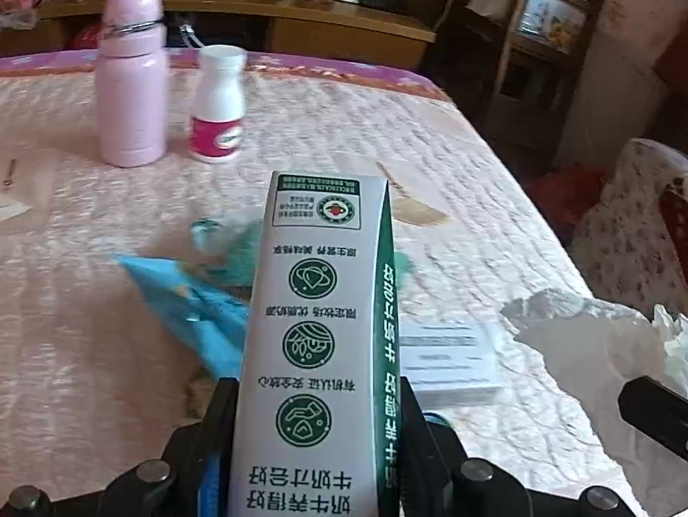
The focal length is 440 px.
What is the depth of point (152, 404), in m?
0.229
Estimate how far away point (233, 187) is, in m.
0.379
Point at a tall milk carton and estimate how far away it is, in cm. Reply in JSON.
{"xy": [320, 360], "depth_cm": 9.1}
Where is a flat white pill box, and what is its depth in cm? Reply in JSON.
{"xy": [451, 360], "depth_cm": 22.9}
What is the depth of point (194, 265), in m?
0.304
